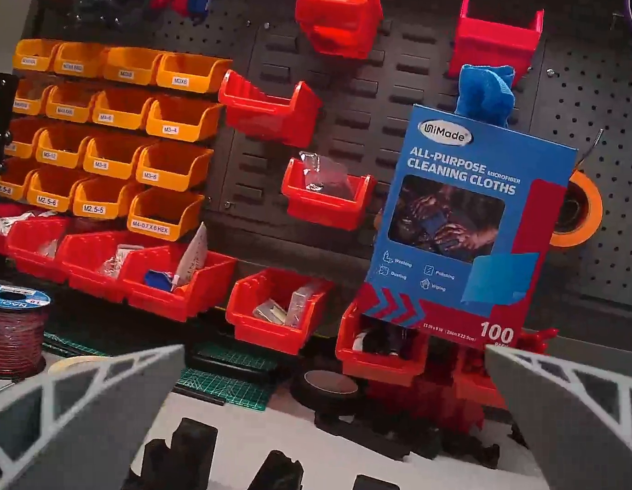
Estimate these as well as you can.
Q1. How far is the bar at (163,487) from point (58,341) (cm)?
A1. approx. 38.7 cm

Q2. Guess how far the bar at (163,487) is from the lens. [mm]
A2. approx. 313 mm

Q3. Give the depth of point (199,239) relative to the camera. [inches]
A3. approx. 25.0 in

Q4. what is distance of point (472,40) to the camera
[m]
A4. approx. 0.529 m

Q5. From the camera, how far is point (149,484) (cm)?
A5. approx. 29.5 cm

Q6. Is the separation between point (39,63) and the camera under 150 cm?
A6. yes

